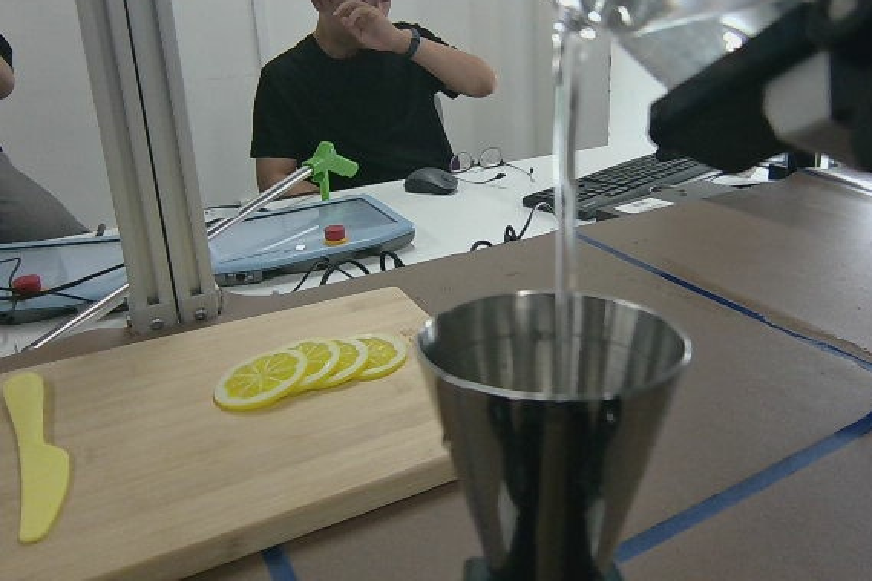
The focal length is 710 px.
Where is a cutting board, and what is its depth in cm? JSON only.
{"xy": [186, 485], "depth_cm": 36.6}
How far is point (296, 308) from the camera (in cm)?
56.9
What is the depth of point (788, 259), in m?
0.689
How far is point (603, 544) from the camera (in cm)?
12.4
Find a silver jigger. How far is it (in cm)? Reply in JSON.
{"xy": [549, 419], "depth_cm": 10.9}
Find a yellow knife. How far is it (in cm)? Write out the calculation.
Position in the image: (46, 466)
Endpoints: (19, 458), (66, 453)
Size in the image = √((66 - 19)² + (458 - 453)²) = 47 px
True size ≈ 2.5 cm
Distance from the camera = focal length · true size / size in the image = 710 · 2.5 / 47 = 37.8 cm
